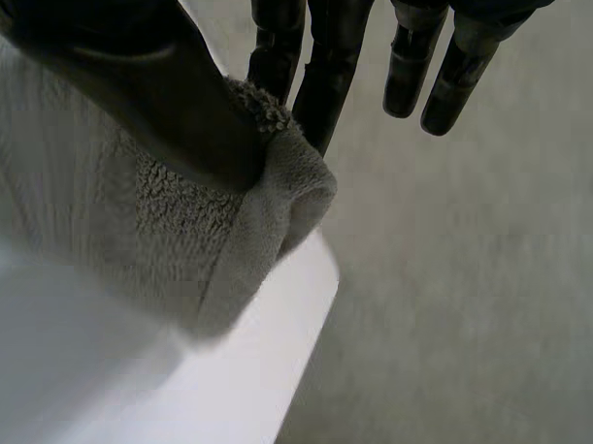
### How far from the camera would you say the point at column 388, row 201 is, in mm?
Roughly 623 millimeters from the viewpoint.

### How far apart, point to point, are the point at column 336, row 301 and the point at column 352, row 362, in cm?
roughly 13.0 centimeters

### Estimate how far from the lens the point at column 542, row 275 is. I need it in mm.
Estimated at 595 millimeters.

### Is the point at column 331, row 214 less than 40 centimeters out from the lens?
no

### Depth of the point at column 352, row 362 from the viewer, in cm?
Its depth is about 73.2 centimeters.

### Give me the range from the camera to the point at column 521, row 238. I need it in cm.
I'd say 58.9 centimeters.

